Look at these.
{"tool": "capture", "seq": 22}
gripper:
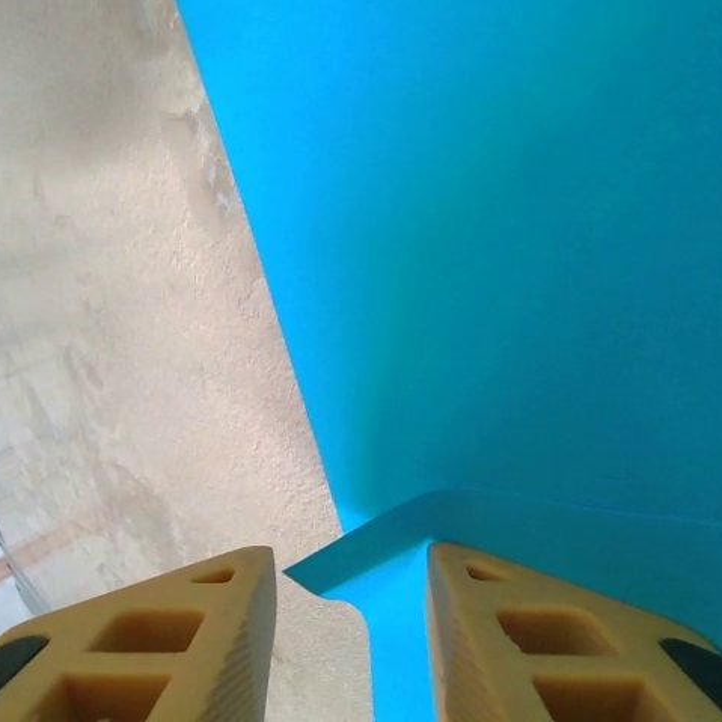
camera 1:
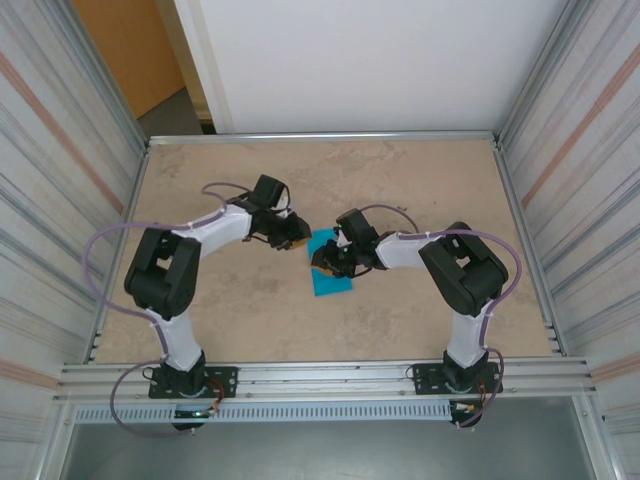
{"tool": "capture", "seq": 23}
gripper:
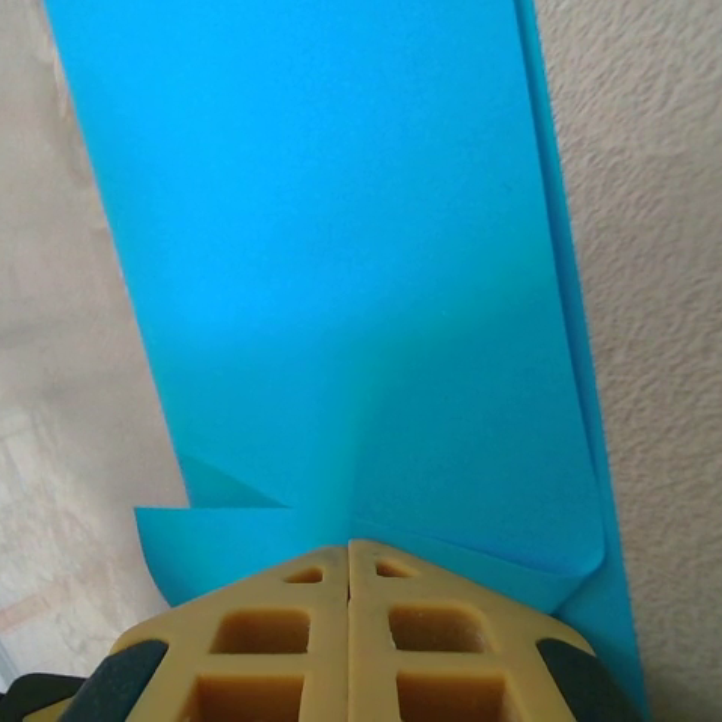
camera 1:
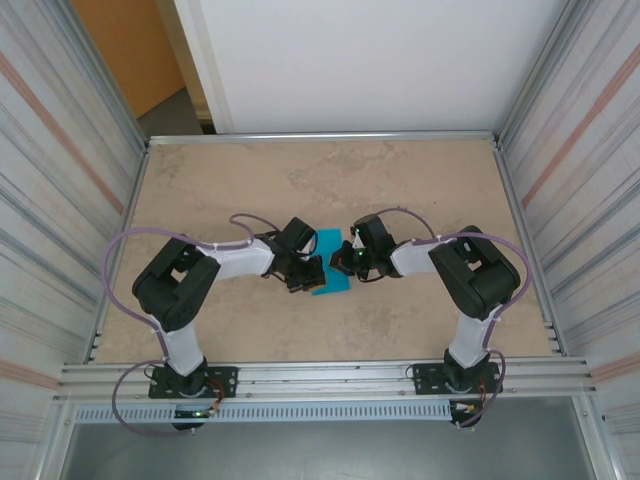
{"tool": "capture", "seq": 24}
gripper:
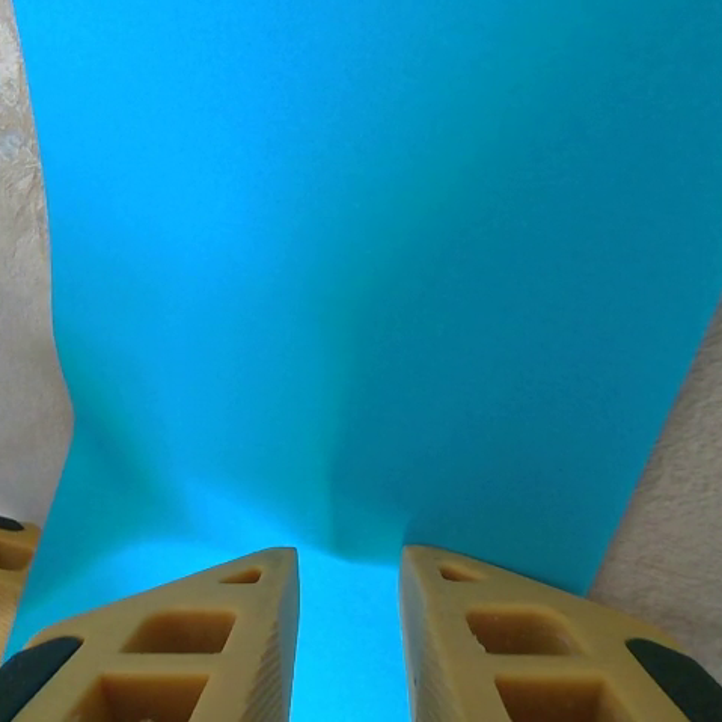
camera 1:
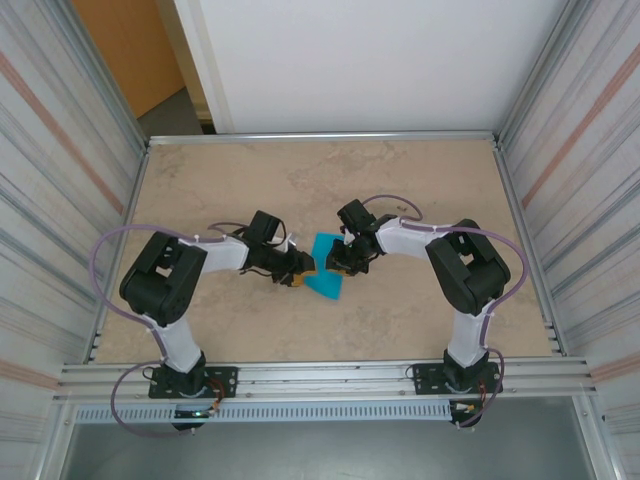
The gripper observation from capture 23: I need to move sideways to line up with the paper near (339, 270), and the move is 2 mm to the left.
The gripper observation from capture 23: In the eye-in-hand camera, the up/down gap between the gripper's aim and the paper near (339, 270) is 46 mm up.
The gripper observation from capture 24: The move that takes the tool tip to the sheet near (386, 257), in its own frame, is 4 mm to the right, 51 mm up and 1 mm forward.
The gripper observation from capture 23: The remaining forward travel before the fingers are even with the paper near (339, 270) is 9 mm.
